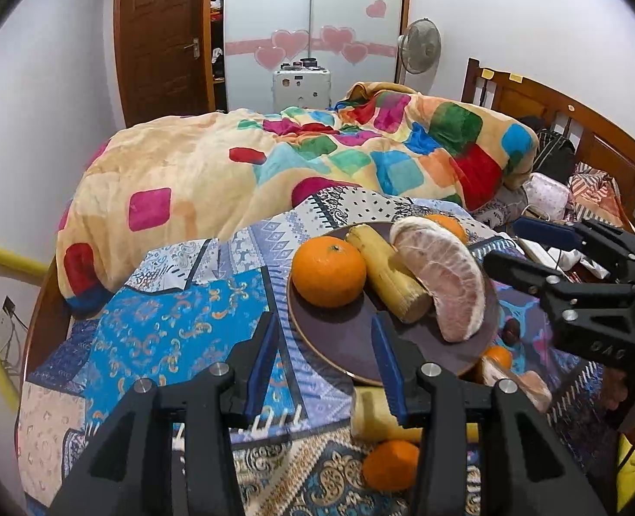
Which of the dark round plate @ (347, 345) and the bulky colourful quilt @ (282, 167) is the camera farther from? the bulky colourful quilt
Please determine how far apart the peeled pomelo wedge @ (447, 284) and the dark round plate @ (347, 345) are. around 91 mm
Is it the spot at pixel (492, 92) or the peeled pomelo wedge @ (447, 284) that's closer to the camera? the peeled pomelo wedge @ (447, 284)
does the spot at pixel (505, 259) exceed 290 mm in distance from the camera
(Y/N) N
